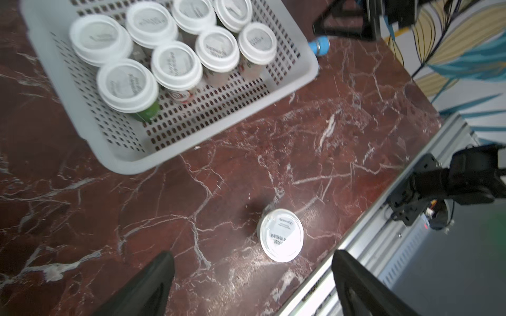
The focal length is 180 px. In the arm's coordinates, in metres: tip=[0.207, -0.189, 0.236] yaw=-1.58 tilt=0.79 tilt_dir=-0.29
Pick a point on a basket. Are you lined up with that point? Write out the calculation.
Basket: at (130, 145)
Where the gripper would land, going straight down: (218, 226)
Error right in the picture ≈ -0.134 m
Error up in the picture ≈ 0.110 m
Picture right, in the arm's axes = (cos(yaw), sin(yaw)) = (cos(-1.58), sin(-1.58)) = (-0.009, -1.000)
Picture up, in the arm's axes = (-sin(yaw), cos(yaw)) = (1.000, -0.009)
Move = error right * picture right + error up * picture up = -0.134 * (-0.009, -1.000) + 0.110 * (1.000, -0.009) = (0.111, 0.133) m
Goal = tip + move = (0.207, -0.189) + (0.111, 0.133) = (0.318, -0.056) m
Distance to move = sqrt(0.111^2 + 0.133^2) = 0.173 m
Lined up (within 0.02 m)? 0.173 >= 0.02, so no
